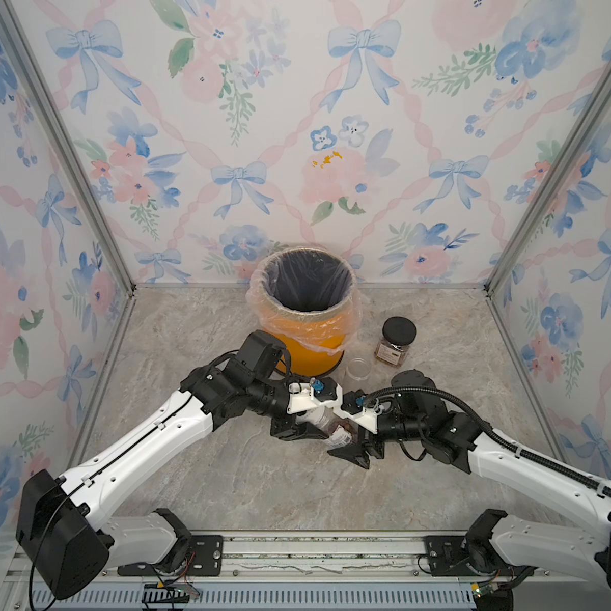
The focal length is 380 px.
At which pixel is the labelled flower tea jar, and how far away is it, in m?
(399, 330), 0.992 m
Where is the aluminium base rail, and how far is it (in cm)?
(403, 570), 74.7 cm
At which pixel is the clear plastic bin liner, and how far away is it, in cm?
(292, 292), 102.9 cm
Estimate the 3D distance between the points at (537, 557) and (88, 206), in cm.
119.6
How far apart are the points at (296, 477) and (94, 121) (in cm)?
93.8
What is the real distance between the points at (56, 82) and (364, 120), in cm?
67.5
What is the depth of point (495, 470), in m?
0.546
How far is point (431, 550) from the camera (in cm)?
76.5
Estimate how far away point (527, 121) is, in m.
0.875
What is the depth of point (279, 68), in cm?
80.5
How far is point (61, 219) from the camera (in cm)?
92.1
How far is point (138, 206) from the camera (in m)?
1.048
